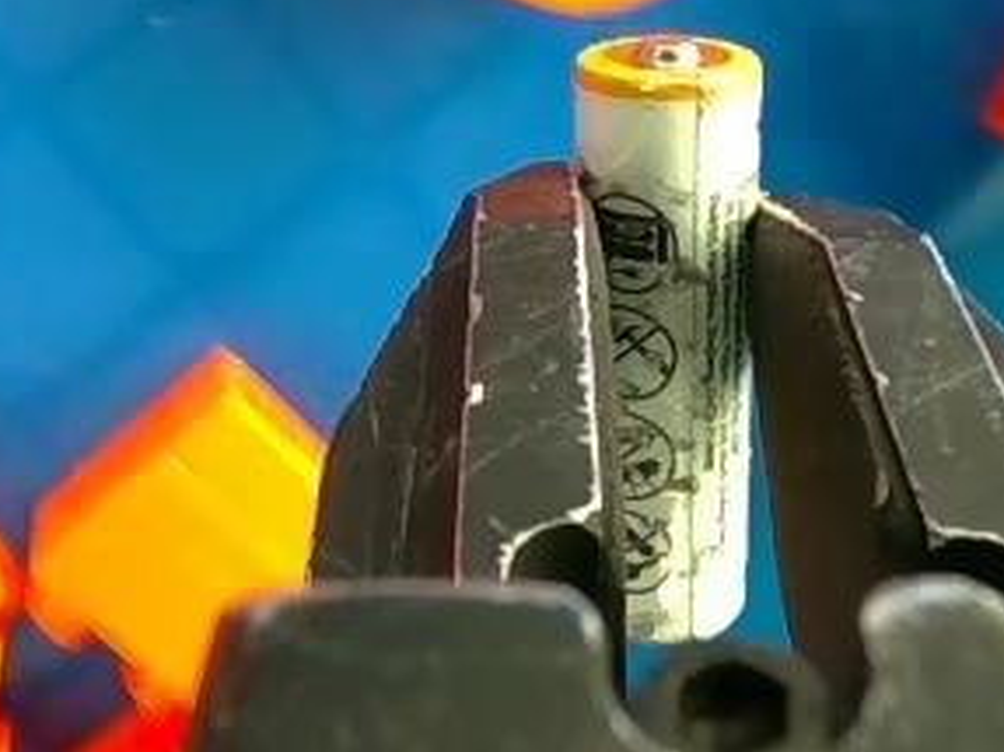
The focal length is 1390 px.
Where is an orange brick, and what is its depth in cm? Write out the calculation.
Pixel: (183, 519)
Opposite edges: (85, 634), (290, 409)
Apparent span = √((290 − 85)² + (634 − 409)²) = 304 px
Actual span ≈ 3.1 cm
Depth = focal length × actual span / apparent span = 1390 × 3.1 / 304 = 14.2 cm
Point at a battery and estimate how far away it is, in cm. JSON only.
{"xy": [666, 99], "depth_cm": 10.0}
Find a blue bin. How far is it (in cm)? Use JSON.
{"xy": [68, 110], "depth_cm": 15.0}
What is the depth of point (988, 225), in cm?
18.7
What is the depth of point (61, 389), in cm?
15.5
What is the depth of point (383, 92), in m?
0.160
